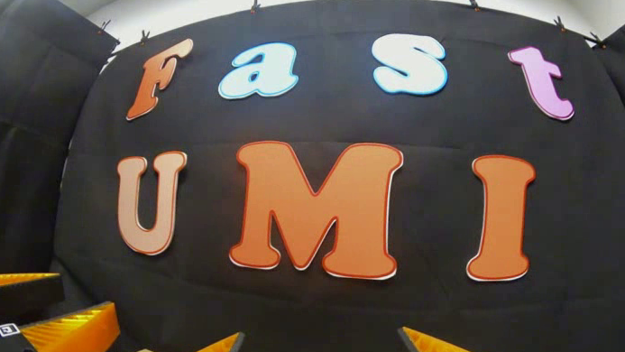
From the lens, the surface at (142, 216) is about 680 mm away.
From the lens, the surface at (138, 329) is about 626 mm away.
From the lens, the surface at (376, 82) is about 617 mm away.
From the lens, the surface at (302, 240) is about 562 mm away.
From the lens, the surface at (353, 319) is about 513 mm away.
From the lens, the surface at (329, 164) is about 586 mm away.
